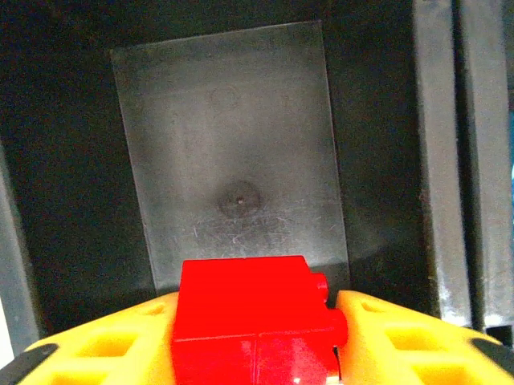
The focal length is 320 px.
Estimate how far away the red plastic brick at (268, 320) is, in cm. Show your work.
True span ≈ 4.2 cm
Endpoints: (175, 320), (345, 320)
Span in the image = 345 - 175 = 170 px
Depth = focal length × true span / span in the image = 320 × 4.2 / 170 = 7.9 cm
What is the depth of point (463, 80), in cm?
7.5
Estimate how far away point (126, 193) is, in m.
0.14
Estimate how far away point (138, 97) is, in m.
0.15
